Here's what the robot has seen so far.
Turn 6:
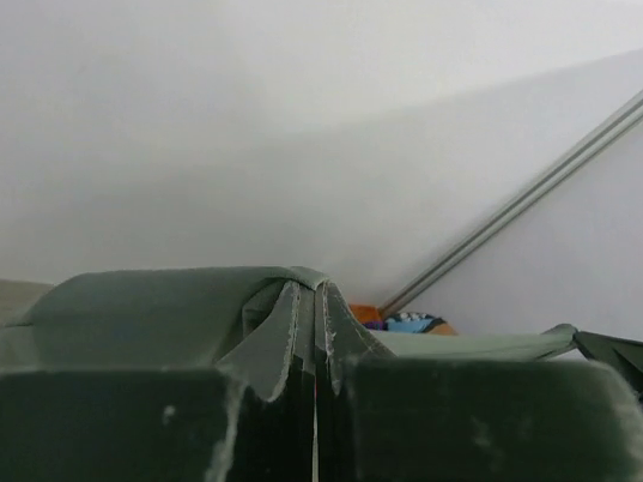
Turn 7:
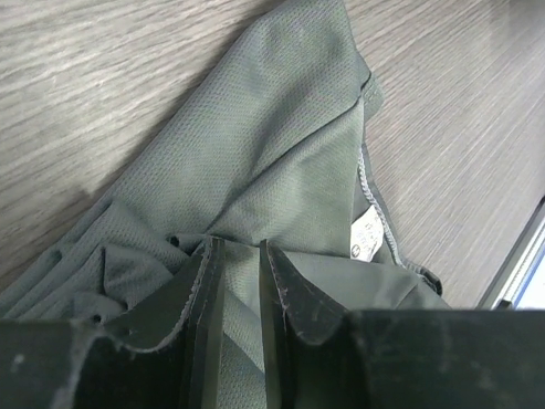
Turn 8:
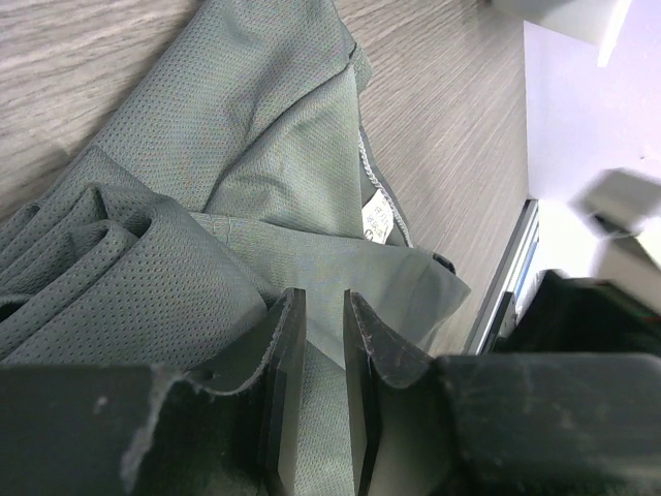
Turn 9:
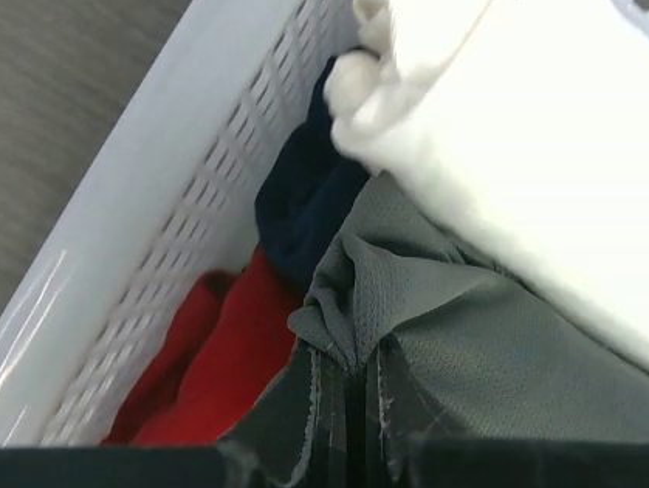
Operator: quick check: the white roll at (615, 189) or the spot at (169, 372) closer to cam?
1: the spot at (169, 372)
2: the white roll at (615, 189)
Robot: 2
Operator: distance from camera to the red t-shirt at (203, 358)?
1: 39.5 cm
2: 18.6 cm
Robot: 2
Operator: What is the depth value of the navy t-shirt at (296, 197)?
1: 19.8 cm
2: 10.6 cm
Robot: 1
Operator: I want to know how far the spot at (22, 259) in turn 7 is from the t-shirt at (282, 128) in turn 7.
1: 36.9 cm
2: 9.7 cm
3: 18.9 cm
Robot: 2
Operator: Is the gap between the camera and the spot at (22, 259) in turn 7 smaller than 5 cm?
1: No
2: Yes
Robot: 1
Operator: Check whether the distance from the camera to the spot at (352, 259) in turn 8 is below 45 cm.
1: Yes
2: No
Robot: 1
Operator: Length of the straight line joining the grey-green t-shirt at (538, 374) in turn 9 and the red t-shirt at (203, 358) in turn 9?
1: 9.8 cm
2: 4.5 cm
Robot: 1
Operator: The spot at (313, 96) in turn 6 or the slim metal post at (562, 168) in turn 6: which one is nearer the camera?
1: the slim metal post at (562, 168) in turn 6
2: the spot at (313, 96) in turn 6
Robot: 2
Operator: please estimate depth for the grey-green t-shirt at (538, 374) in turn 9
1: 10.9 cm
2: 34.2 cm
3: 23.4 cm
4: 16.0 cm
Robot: 4
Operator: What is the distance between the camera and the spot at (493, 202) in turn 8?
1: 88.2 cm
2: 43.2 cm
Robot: 2
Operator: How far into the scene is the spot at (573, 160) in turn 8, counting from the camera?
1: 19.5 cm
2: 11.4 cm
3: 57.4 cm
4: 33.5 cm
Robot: 3
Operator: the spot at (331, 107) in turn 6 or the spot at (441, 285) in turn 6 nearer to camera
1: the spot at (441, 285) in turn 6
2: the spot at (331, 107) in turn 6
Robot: 2
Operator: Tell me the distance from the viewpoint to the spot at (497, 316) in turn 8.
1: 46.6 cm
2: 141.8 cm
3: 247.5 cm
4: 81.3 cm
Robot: 1
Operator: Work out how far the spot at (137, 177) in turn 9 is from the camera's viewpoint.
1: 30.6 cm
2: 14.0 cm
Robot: 2
